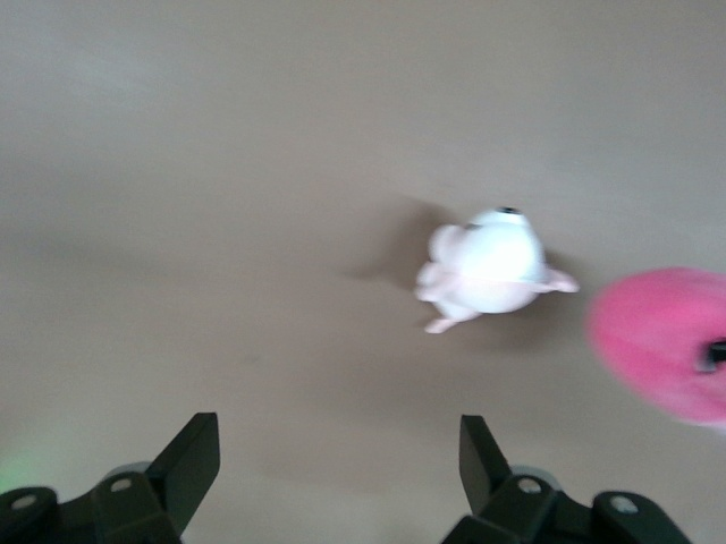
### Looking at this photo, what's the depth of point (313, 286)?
57 centimetres.

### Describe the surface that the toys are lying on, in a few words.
a plain, smooth greyish surface

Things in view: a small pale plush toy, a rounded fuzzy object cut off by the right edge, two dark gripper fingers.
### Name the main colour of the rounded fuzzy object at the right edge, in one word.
Pink

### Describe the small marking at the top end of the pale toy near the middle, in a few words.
a small dark patch

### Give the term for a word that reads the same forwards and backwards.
a palindrome

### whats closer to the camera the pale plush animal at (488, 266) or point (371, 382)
The pale plush animal at (488, 266).

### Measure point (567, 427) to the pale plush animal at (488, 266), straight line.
39 centimetres.

